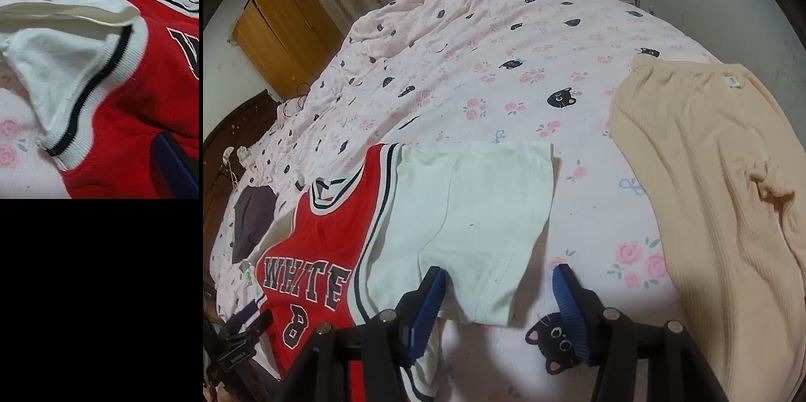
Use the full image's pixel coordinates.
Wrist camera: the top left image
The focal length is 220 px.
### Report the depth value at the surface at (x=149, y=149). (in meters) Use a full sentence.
From the lens, the surface at (x=149, y=149) is about 0.116 m away.

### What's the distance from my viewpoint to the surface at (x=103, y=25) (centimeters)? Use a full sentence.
Measured from the camera, the surface at (x=103, y=25) is 10.3 cm away.

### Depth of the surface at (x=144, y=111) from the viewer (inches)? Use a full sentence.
From where the picture was taken, the surface at (x=144, y=111) is about 4.6 in away.

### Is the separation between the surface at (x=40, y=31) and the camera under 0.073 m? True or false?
False.

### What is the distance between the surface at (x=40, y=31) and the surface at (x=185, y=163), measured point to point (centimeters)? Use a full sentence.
The segment joining the surface at (x=40, y=31) and the surface at (x=185, y=163) has a length of 9.1 cm.

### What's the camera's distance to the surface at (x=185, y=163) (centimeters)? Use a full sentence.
From the lens, the surface at (x=185, y=163) is about 8.9 cm away.

